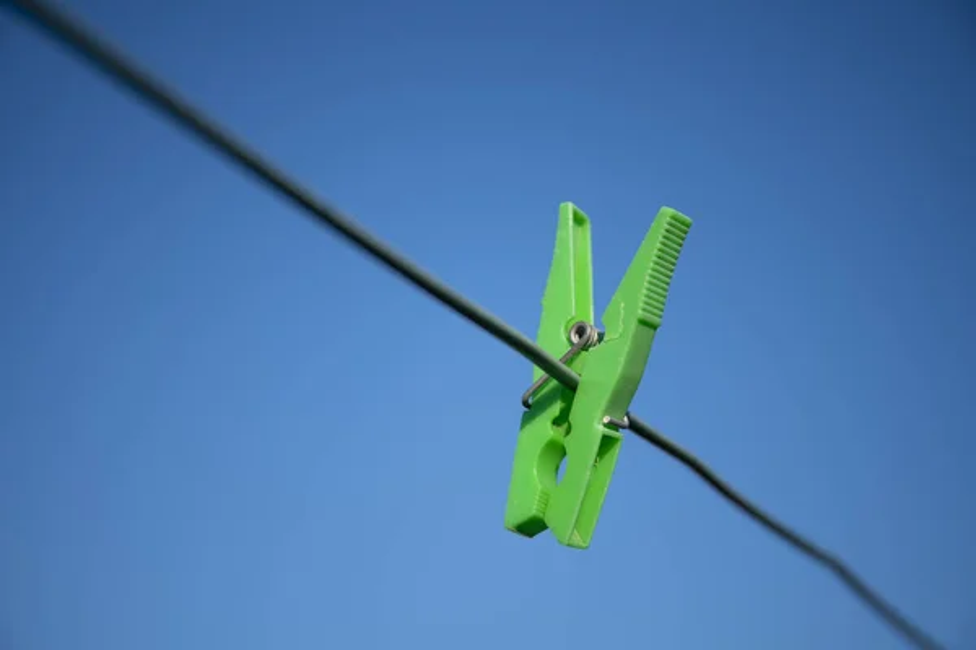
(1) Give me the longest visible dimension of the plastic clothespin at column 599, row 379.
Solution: 71 mm
